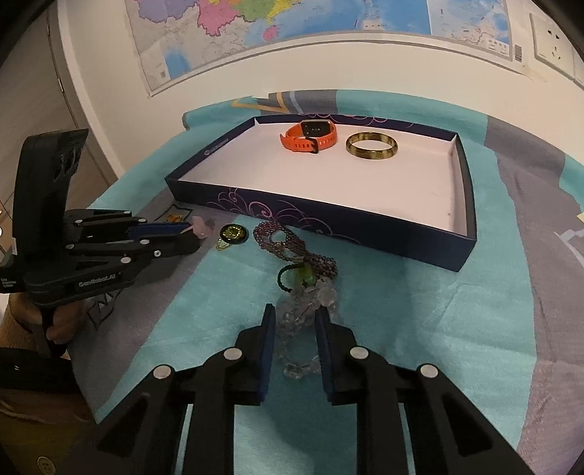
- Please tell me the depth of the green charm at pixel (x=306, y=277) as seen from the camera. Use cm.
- 14.1 cm
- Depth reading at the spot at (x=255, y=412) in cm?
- 9.4 cm
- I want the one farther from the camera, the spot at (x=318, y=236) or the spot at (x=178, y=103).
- the spot at (x=178, y=103)
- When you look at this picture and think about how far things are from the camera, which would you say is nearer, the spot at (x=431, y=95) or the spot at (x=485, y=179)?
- the spot at (x=485, y=179)
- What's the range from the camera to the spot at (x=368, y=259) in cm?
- 14.8 cm
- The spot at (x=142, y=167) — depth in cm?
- 40.1 cm
